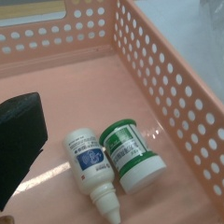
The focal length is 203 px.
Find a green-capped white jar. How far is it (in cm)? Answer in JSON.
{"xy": [133, 154], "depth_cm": 16.5}
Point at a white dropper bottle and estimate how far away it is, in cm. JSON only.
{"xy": [90, 170], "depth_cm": 16.0}
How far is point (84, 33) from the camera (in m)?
0.267
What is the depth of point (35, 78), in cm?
24.6
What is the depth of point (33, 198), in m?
0.171
